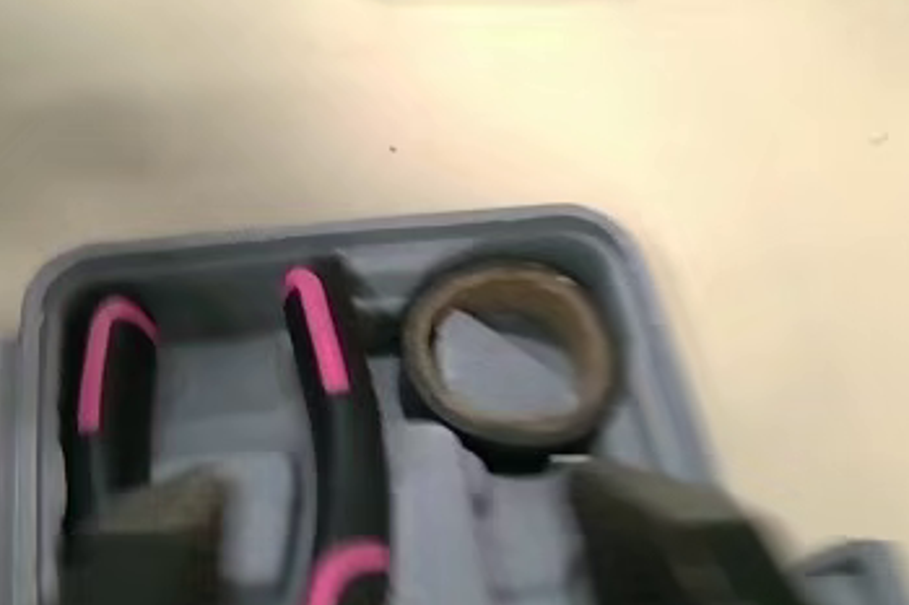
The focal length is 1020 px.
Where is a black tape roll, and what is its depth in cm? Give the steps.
Pixel: (533, 292)
Edges: (403, 363), (619, 363)
Span in the image = 619 - 403 = 216 px
Physical span ≈ 4.2 cm
Distance = focal length · physical span / span in the image = 1020 · 4.2 / 216 = 19.8 cm
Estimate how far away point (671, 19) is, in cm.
26.0
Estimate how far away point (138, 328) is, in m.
0.19
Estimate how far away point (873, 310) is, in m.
0.22
